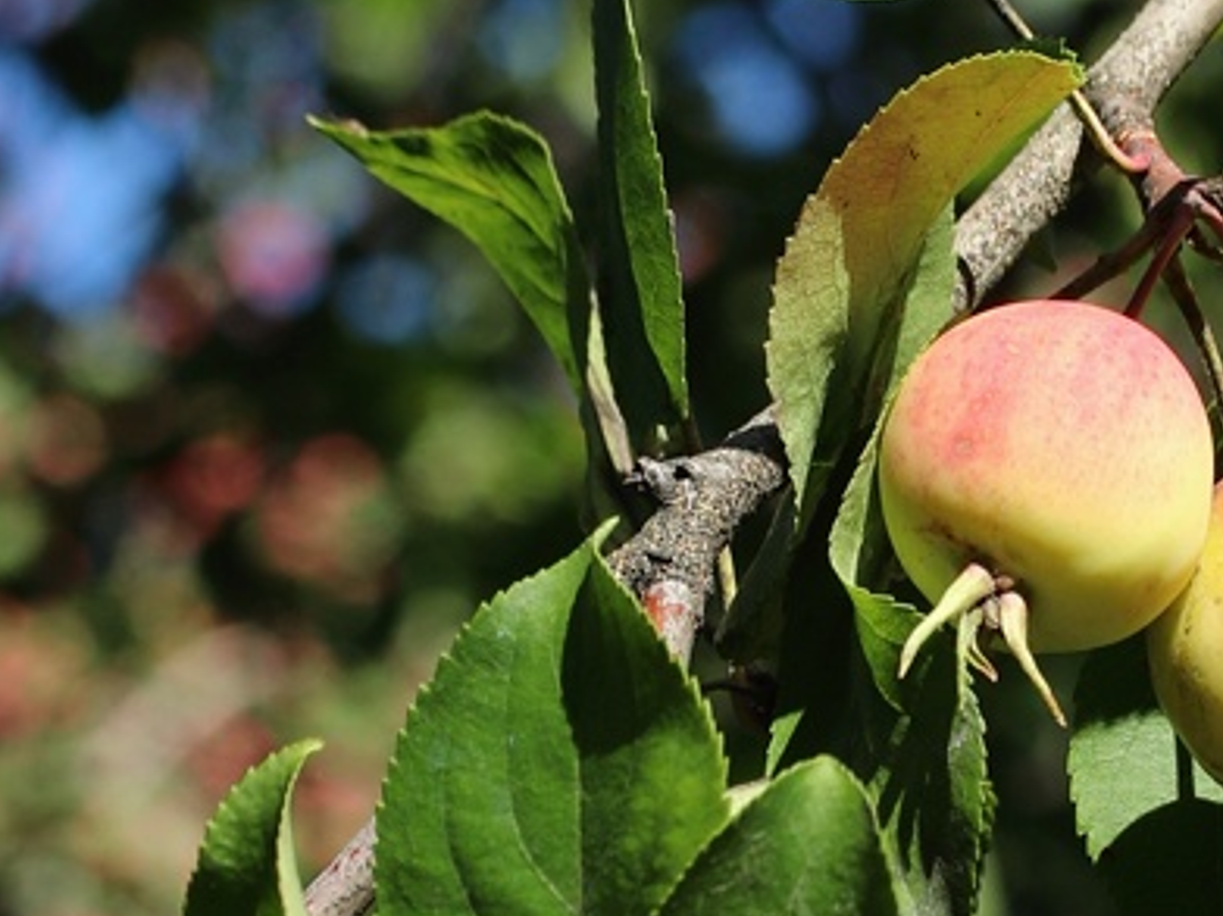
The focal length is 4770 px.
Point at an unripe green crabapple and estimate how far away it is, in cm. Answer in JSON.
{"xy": [1046, 476], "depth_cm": 37.7}
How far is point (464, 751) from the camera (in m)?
0.39
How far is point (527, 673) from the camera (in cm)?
39.0
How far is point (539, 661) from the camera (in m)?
0.39
